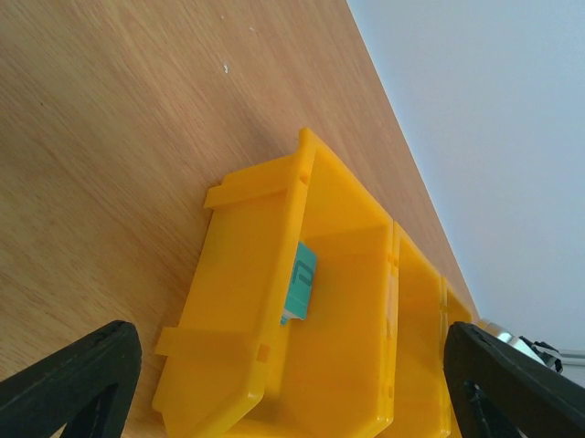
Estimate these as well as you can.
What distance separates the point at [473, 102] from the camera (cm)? roughly 54.2 centimeters
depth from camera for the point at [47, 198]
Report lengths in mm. roughly 160 millimeters
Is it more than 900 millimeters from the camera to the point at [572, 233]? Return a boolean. false
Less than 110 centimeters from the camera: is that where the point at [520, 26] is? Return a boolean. true
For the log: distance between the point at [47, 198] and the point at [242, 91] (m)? roughly 0.167 meters
